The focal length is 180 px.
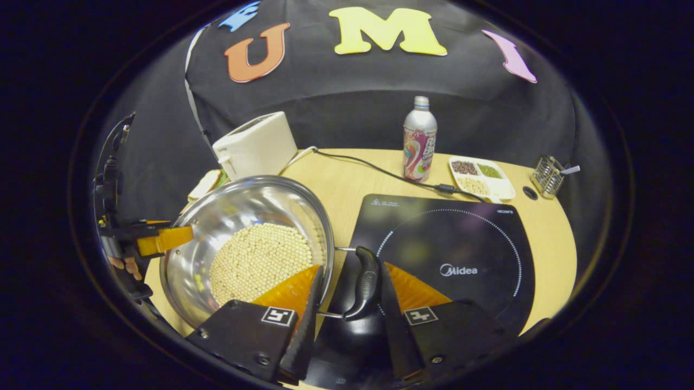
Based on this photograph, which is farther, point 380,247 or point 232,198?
point 232,198

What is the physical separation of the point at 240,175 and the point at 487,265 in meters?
0.52

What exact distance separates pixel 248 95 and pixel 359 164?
53.8 centimetres

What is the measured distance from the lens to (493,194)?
0.905 feet

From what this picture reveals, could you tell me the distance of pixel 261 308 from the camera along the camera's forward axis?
0.06m

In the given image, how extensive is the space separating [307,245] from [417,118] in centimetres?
29.8

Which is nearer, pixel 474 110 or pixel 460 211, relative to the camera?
pixel 460 211

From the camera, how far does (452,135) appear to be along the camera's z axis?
1.572 ft

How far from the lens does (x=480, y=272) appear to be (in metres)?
0.14

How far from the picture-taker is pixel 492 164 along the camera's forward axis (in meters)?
0.35

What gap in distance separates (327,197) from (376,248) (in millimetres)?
187

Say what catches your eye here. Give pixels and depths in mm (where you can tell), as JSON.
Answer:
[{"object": "wire holder", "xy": [547, 176]}, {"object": "black induction cooktop", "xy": [450, 238], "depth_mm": 189}, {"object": "power cable", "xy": [368, 166]}, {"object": "bottle", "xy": [419, 138], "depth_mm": 286}, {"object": "pot", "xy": [244, 205], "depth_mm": 235}]

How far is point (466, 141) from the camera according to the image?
47.6 centimetres

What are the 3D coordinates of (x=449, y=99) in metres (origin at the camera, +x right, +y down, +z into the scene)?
(0.316, -0.353, 0.393)

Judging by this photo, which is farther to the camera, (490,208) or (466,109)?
(466,109)

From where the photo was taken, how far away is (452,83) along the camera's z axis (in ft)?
1.14

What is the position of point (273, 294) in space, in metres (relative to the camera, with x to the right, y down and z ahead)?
(-0.047, 0.068, 0.086)

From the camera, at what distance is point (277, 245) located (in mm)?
217
